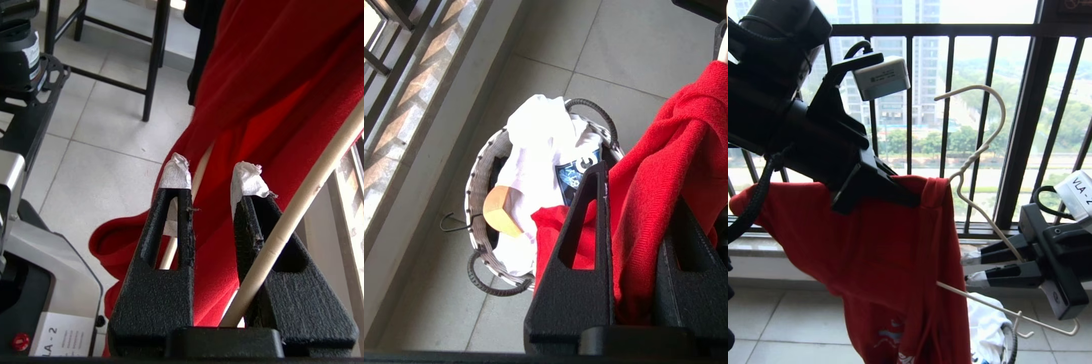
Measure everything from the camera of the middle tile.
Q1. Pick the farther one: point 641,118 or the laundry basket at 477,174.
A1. point 641,118

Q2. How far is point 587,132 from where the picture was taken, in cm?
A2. approx. 71.0 centimeters

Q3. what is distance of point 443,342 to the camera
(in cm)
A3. approx. 100.7 centimeters

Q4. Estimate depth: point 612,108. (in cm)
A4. approx. 111.1 centimeters

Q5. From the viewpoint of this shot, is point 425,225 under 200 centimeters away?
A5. yes

